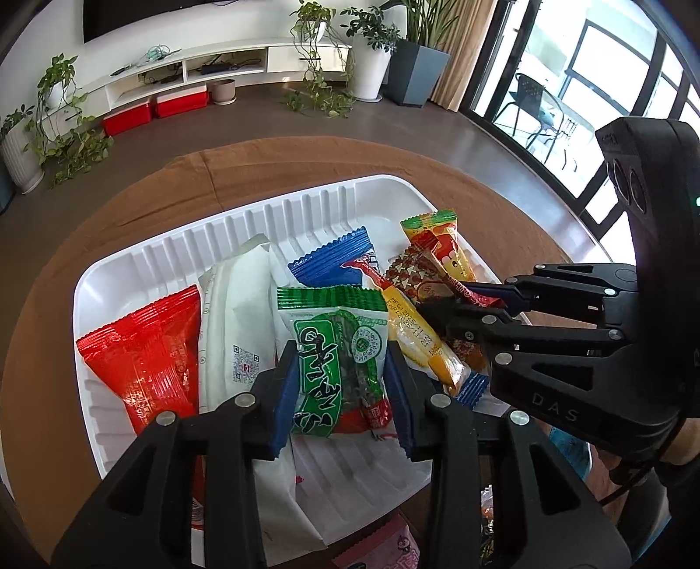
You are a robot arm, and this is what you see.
The estimated depth of point (439, 353) from the camera is one hundred forty-six millimetres.
Point (470, 236) is at a depth of two hundred sixty-six millimetres.
Comparing point (502, 425) with point (215, 342), the nearer to the camera is point (502, 425).
Point (141, 293) has a depth from the camera of one hundred sixty-six millimetres.
The image puts point (285, 146) at a depth of three hundred nine millimetres.
distance from point (128, 170) to point (502, 425) is roughly one thousand six hundred nineteen millimetres
